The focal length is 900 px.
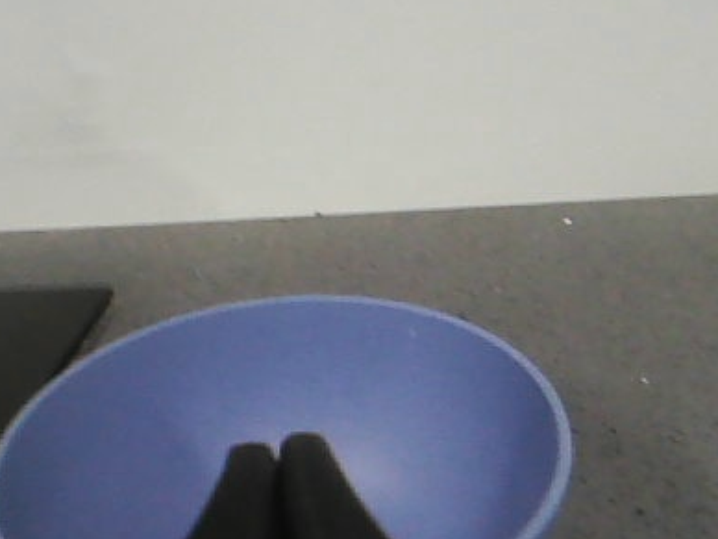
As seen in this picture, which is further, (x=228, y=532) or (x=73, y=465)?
(x=73, y=465)

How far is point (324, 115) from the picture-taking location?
55.8 cm

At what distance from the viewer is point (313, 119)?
1.832 ft

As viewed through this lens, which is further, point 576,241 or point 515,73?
point 515,73

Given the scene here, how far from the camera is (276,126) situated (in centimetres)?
56.0

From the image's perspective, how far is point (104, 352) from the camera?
0.917ft

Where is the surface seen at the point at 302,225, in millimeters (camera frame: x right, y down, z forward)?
(-35, -27, 553)

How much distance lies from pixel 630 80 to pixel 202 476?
0.373 meters

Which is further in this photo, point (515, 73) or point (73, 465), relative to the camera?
point (515, 73)

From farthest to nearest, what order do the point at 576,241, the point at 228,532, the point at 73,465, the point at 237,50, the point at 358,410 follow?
the point at 237,50, the point at 576,241, the point at 358,410, the point at 73,465, the point at 228,532

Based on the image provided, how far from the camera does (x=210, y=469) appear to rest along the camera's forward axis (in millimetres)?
306

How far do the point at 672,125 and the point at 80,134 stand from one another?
0.363 meters

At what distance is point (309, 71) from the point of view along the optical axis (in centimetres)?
54.6

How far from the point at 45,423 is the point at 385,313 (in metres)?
0.112

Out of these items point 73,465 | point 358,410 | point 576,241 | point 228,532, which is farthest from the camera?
point 576,241

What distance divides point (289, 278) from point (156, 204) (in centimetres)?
14.1

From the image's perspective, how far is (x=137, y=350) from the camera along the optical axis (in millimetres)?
288

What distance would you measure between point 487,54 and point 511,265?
0.138m

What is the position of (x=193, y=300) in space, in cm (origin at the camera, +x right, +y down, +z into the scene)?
(-8.7, 1.7, 47.0)

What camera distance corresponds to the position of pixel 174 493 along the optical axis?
0.296 metres

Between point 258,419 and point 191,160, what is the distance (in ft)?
0.965

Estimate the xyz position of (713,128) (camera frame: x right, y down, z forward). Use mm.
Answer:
(211, -84, 566)

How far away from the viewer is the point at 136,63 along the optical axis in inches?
21.30
